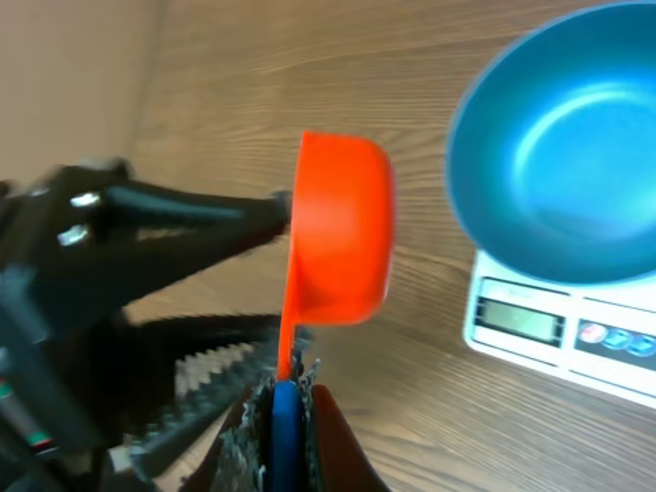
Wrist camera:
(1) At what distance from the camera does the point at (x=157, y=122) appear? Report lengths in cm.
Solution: Approx. 80.2 centimeters.
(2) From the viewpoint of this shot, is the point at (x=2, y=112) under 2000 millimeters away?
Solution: Yes.
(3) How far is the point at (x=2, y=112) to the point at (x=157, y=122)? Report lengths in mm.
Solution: Approx. 247 millimeters.
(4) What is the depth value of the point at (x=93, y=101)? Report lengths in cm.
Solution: Approx. 78.9 centimeters.
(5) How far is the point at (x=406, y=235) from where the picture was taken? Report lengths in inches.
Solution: Approx. 17.6 inches.
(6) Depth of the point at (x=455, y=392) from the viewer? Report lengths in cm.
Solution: Approx. 39.5 centimeters.
